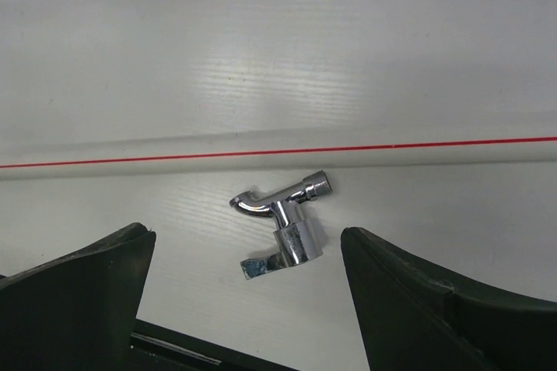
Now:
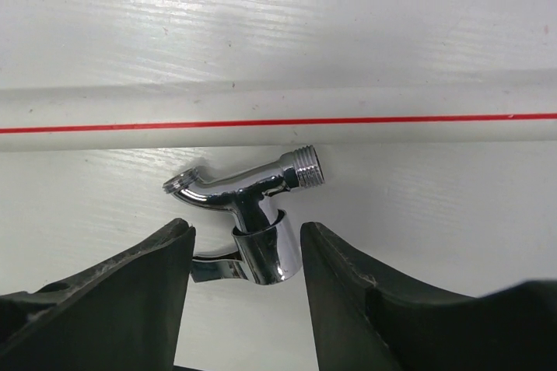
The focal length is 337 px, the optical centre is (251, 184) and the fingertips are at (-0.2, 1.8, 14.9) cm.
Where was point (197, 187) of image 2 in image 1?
[250, 202]
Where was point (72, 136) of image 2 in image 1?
[152, 164]
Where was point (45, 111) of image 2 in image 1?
[135, 149]
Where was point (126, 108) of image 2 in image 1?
[190, 147]
